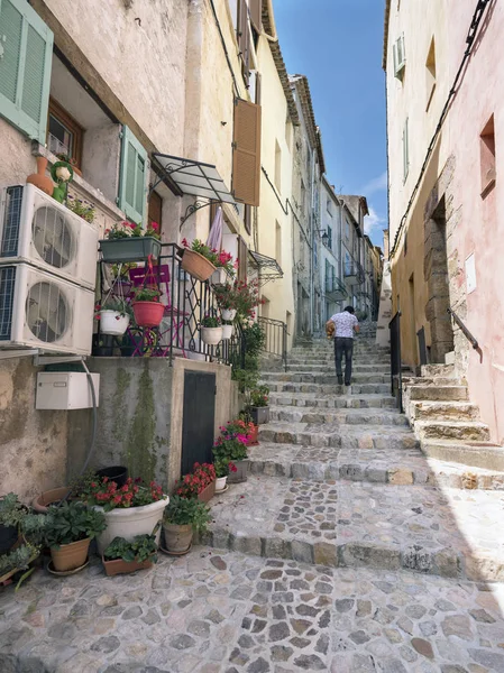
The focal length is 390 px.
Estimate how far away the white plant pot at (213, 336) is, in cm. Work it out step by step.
Opposite edges: (200, 335), (222, 335)
Actual size ≈ 25.0 cm
Size in the image = 222 - 200 = 22 px
Depth = focal length · actual size / size in the image = 390 · 25.0 / 22 = 443.2 cm
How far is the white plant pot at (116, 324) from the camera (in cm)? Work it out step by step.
Opposite edges: (99, 322), (129, 322)
Actual size ≈ 25.4 cm
Size in the image = 129 - 99 = 30 px
Depth = focal length · actual size / size in the image = 390 · 25.4 / 30 = 330.2 cm
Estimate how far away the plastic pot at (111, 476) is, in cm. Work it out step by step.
Opposite edges: (95, 474), (127, 474)
Actual size ≈ 27.3 cm
Size in the image = 127 - 95 = 32 px
Depth = focal length · actual size / size in the image = 390 · 27.3 / 32 = 332.7 cm
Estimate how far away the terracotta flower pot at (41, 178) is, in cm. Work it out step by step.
Opposite edges: (46, 158), (33, 185)
Actual size ≈ 22.1 cm
Size in the image = √((46 - 33)² + (185 - 158)²) = 30 px
Depth = focal length · actual size / size in the image = 390 · 22.1 / 30 = 287.3 cm
